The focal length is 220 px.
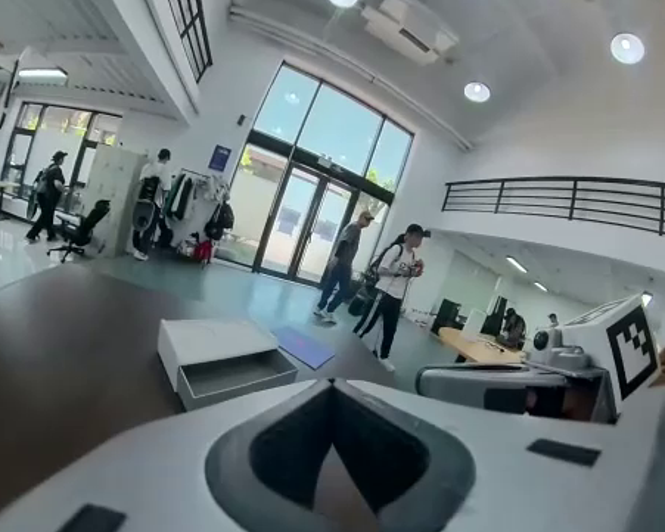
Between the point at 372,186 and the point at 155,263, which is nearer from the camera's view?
the point at 155,263

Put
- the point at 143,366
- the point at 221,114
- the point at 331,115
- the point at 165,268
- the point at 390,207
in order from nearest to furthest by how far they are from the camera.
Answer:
the point at 143,366 < the point at 165,268 < the point at 221,114 < the point at 331,115 < the point at 390,207

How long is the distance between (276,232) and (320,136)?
229.6cm

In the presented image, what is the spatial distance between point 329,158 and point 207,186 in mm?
2582

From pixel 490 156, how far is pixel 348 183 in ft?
11.76

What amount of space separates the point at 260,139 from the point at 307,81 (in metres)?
1.76

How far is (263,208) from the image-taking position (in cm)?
429.2

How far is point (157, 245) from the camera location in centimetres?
330.9

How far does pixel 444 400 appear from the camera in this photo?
0.14m

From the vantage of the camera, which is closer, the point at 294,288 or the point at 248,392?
the point at 248,392

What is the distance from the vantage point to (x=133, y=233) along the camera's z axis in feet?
9.16

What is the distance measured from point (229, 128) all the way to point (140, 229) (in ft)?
7.81

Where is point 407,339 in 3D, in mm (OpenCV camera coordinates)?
(1448, 1408, 4029)

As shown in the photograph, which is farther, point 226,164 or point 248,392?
point 226,164

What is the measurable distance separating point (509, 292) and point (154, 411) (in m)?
7.58

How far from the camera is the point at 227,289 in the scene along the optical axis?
10.262 feet

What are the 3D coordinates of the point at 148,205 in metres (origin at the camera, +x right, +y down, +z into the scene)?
(-2.792, -0.947, 2.741)

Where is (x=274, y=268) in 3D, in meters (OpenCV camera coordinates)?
(-1.207, 0.058, 4.571)

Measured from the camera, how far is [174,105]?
2454 mm

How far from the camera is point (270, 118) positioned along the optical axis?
157.34 inches

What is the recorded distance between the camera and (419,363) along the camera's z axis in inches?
123.33

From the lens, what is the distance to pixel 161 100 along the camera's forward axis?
284.1cm

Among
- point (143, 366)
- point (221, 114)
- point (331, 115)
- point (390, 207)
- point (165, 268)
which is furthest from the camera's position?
point (390, 207)
